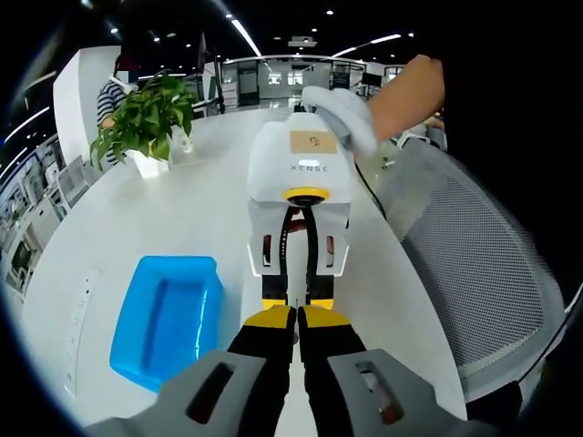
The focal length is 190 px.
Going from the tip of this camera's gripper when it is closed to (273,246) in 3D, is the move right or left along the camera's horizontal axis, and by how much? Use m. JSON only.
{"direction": "left", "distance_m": 0.021}

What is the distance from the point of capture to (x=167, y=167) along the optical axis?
539 mm

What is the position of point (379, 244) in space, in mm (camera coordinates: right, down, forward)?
(137, 41, 291)

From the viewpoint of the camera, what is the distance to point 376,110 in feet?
0.66

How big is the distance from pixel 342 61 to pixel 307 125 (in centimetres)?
643.4

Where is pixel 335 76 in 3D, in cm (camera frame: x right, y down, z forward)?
(123.0, -432.5, 460.0)

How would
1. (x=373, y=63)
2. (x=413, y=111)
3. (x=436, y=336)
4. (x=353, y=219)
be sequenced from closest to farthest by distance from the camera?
(x=436, y=336), (x=413, y=111), (x=353, y=219), (x=373, y=63)

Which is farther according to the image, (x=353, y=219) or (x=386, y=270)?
(x=353, y=219)

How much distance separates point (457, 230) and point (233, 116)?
5.056ft

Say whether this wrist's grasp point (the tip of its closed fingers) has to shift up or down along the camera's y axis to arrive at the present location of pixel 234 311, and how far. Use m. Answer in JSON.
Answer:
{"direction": "down", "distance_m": 0.055}

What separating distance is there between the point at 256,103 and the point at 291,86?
3.947 feet

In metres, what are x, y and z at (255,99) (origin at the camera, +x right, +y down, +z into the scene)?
(-1.203, -3.619, 4.949)

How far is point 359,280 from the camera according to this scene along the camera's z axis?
0.792 ft

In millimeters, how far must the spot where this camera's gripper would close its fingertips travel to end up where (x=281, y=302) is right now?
42

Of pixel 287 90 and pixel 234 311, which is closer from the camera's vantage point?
pixel 234 311

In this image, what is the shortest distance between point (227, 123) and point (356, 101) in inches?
47.62

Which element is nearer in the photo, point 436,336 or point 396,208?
point 436,336

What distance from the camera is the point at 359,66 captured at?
4.31 m

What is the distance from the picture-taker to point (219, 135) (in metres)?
0.83

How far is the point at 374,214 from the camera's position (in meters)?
0.35

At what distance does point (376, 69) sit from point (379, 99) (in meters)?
6.56

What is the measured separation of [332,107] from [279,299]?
0.15 meters

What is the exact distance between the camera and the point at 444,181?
0.24 metres

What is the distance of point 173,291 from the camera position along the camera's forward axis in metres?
0.22

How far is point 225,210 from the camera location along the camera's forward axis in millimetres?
363

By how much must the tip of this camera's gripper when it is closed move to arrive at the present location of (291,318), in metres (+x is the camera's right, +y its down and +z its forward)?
(-0.005, -0.002, -0.016)

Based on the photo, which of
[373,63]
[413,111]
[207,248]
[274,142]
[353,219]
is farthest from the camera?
[373,63]
